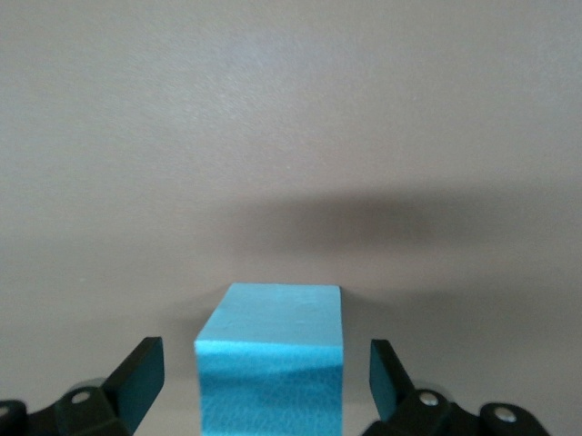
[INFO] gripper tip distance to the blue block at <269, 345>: 3 cm.
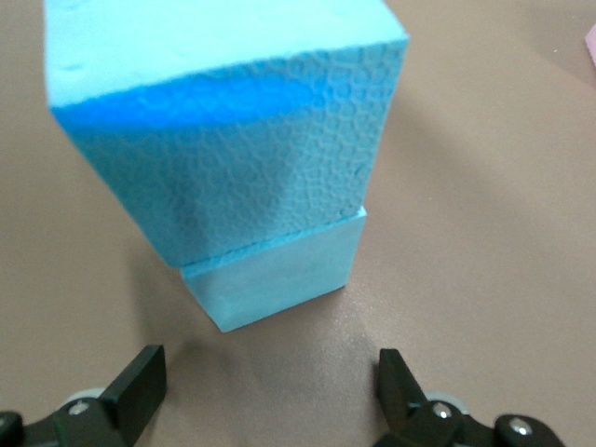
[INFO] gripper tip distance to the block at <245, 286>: 6 cm.
